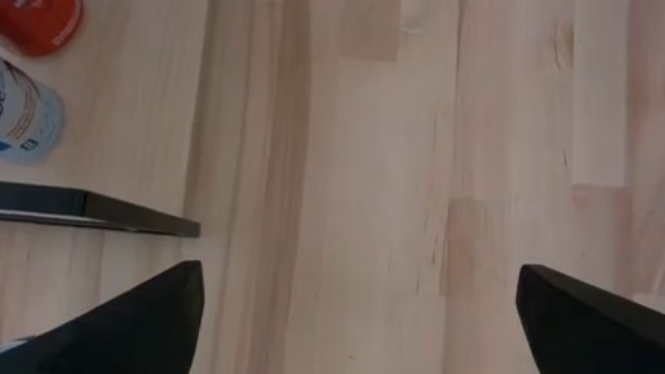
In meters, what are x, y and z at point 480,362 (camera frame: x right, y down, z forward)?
(0.107, 0.127, 0.350)

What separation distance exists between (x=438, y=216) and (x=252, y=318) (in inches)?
6.13

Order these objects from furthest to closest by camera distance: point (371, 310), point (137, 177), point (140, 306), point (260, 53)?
point (260, 53)
point (371, 310)
point (137, 177)
point (140, 306)

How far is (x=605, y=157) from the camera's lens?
1.236 ft

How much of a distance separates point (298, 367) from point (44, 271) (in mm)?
200

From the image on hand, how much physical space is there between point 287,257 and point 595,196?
0.237 metres

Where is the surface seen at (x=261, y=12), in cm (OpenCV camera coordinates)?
(-5.6, -13.8, 39.5)

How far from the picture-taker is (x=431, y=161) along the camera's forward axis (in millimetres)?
375

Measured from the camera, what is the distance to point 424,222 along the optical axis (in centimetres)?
36.7

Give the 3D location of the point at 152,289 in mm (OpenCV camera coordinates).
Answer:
(-32, 18, 87)

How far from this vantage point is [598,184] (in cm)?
37.3

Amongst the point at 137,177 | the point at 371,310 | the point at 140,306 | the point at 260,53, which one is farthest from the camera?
the point at 260,53

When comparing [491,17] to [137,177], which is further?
[491,17]

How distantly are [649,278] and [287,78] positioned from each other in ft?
1.020

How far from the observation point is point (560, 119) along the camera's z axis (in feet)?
1.251

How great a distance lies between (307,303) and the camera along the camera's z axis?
0.356m

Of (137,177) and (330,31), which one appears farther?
(330,31)

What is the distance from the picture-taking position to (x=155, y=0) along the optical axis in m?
0.348

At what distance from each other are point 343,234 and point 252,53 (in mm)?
158

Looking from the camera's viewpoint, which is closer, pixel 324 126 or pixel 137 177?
pixel 137 177

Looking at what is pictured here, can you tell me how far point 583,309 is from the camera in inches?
3.34

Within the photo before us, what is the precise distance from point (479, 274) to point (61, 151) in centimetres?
30.5

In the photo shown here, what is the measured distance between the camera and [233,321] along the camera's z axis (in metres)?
0.353
